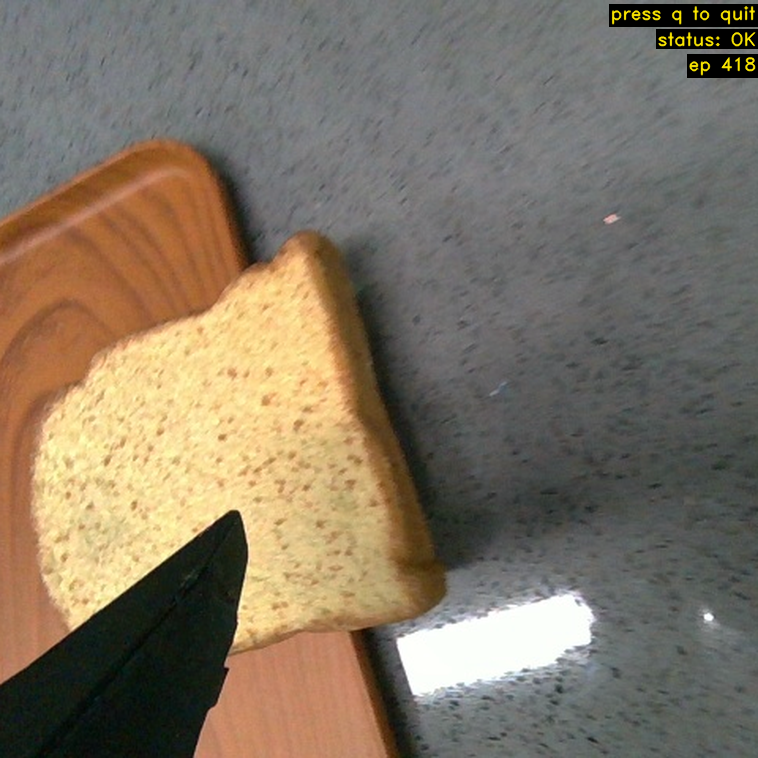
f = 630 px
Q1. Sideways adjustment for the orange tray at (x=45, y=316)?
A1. left: 16.6 centimetres

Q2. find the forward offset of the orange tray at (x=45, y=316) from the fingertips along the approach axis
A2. around 15.3 centimetres

